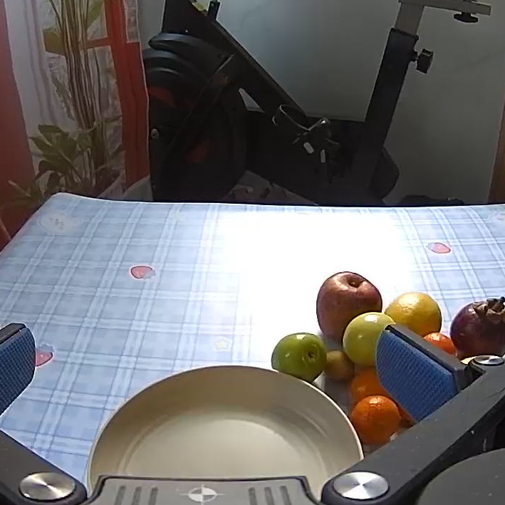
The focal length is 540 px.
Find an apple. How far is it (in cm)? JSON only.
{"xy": [347, 294], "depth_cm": 46.0}
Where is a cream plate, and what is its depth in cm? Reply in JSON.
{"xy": [208, 423], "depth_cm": 41.2}
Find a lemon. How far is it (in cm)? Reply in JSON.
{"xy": [414, 310], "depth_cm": 44.3}
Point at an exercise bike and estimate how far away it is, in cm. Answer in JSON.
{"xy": [200, 73], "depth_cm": 135.3}
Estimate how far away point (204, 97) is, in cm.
137.2
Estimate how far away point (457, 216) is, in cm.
66.7
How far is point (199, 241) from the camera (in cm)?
66.1
